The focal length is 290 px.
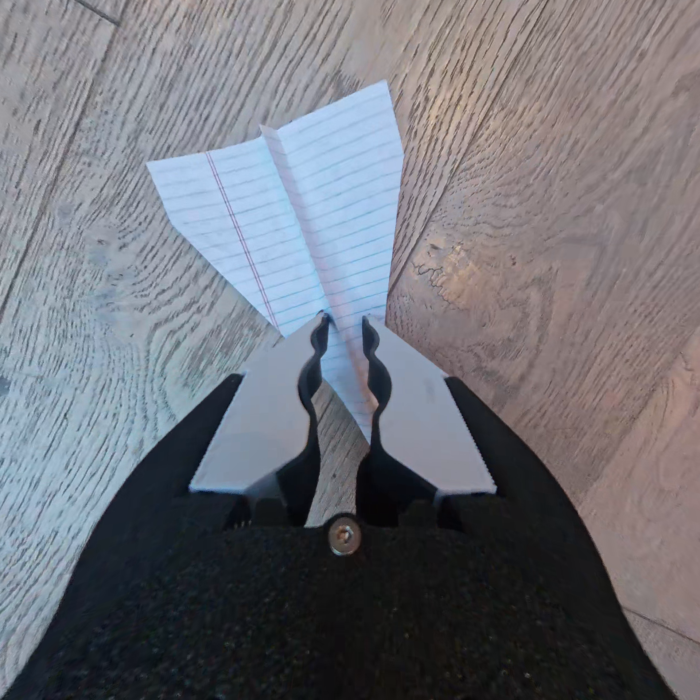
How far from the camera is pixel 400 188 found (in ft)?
0.490

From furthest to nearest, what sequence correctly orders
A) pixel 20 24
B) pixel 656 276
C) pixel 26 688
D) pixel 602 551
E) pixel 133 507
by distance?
1. pixel 602 551
2. pixel 656 276
3. pixel 20 24
4. pixel 133 507
5. pixel 26 688

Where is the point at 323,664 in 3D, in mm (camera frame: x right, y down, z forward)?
(-3, 42, 39)

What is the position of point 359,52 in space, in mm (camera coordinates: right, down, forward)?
(4, -141, 140)

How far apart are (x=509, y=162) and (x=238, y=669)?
0.203m

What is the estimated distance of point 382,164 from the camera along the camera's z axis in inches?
5.70

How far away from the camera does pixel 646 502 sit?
183 millimetres

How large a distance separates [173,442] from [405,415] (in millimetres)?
59

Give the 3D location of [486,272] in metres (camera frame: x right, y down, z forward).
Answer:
(0.073, -0.041, 0.158)

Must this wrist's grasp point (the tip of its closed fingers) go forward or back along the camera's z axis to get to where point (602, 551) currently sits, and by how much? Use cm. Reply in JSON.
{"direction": "forward", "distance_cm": 3.3}

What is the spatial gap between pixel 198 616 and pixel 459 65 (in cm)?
21.8

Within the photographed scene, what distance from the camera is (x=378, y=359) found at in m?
0.102

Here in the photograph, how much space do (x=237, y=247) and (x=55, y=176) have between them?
0.087 m

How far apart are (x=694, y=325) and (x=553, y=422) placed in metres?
0.098

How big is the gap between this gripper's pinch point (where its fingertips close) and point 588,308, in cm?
13.4

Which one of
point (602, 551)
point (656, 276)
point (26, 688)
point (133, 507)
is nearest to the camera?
point (26, 688)

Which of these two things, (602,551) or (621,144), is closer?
(621,144)

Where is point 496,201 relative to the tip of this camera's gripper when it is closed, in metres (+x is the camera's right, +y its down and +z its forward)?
(0.077, -0.063, 0.001)

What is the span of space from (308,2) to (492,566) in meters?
0.218

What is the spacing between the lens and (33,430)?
5.98 inches

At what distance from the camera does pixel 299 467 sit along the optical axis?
0.069 m

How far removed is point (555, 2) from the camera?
0.143m

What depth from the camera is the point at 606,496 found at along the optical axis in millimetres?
180

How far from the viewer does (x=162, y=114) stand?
0.137 metres

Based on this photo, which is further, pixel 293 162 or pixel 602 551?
pixel 602 551

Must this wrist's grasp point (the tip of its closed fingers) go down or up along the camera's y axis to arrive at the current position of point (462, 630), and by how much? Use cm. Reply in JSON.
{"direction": "down", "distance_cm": 5.4}

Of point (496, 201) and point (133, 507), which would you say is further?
point (496, 201)
